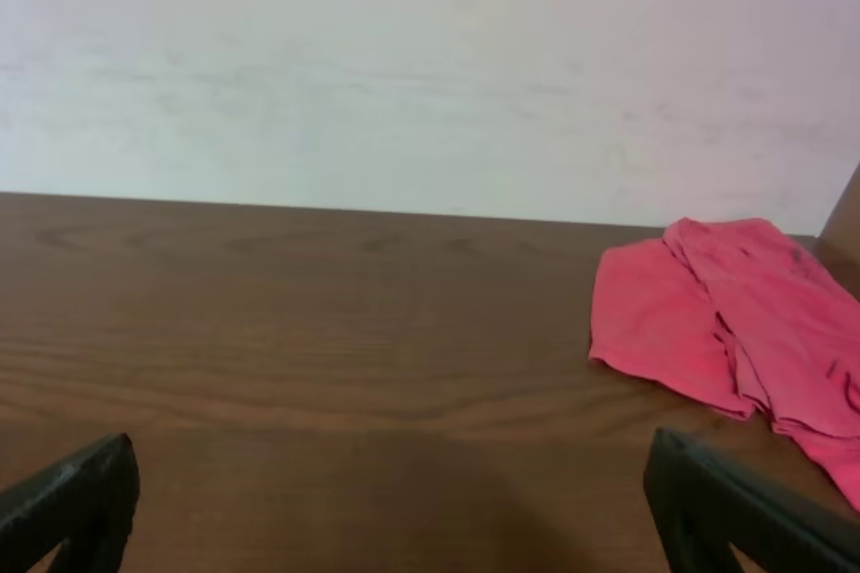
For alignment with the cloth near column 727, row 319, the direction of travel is right.
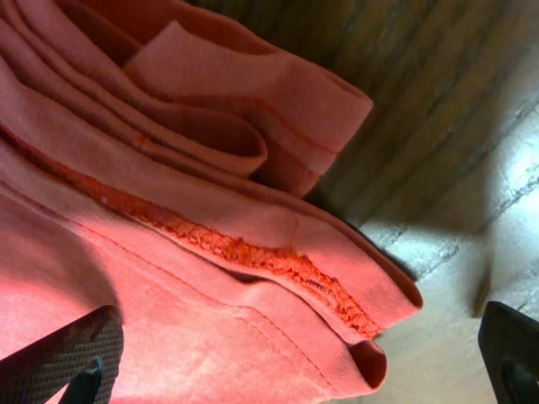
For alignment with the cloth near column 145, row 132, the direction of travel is left.
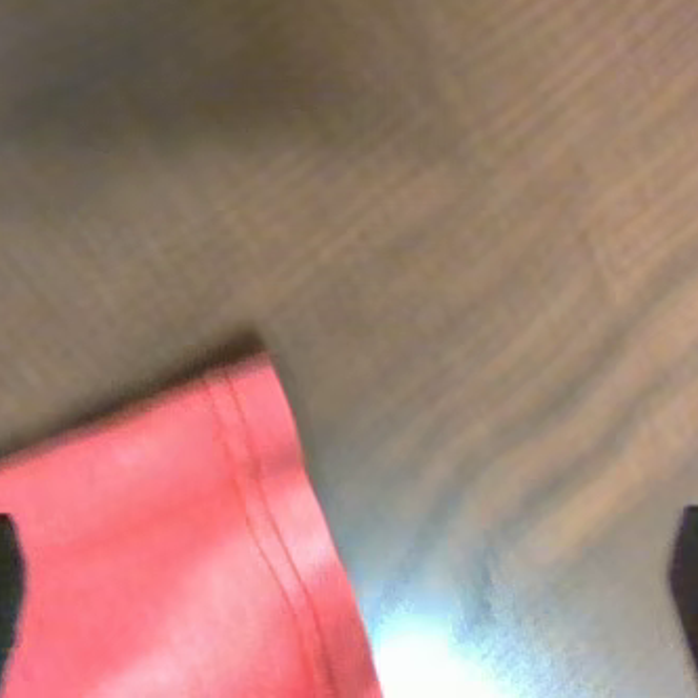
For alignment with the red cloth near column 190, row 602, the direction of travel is left.
